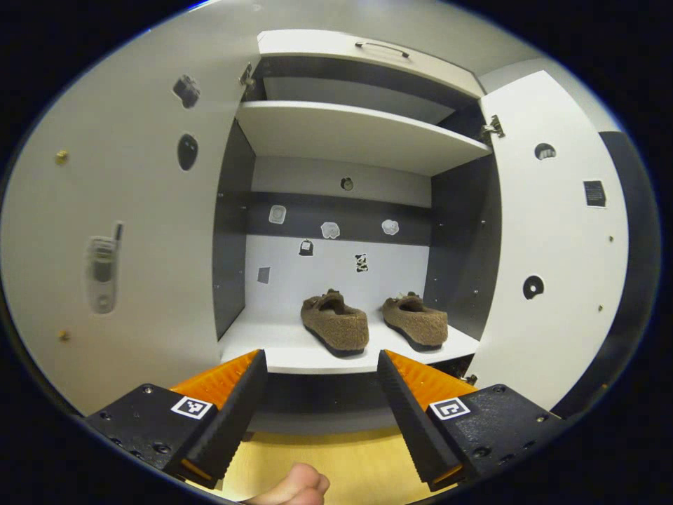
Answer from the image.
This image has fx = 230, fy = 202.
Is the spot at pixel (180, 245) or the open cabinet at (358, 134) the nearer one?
The spot at pixel (180, 245)
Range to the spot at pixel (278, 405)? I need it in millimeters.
357 millimeters
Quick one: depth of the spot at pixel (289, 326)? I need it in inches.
17 inches
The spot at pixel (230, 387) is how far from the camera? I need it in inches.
3 inches
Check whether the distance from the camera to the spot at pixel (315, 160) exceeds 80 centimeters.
No
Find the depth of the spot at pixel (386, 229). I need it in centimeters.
56 centimeters
